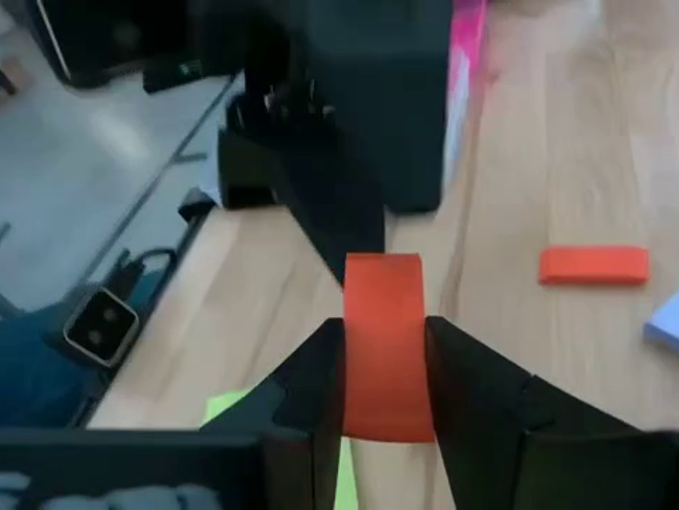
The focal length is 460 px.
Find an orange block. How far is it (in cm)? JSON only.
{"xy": [386, 394], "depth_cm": 9.9}
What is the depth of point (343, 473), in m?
0.210
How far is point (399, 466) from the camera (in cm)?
20.9
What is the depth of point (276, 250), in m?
0.345
